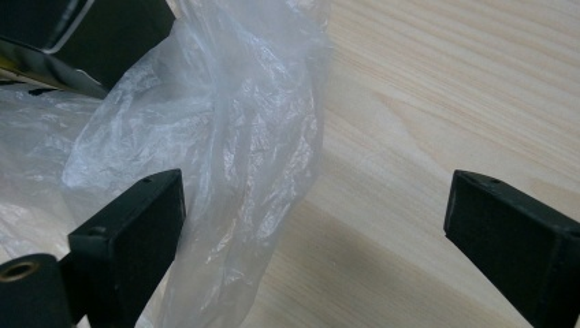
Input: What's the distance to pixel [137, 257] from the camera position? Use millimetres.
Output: 68
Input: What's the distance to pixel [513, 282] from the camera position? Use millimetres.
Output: 71
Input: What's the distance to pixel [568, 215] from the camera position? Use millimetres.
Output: 140
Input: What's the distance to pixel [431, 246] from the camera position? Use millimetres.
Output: 139
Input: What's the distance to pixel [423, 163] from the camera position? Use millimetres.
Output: 149
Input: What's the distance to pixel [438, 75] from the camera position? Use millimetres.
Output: 161
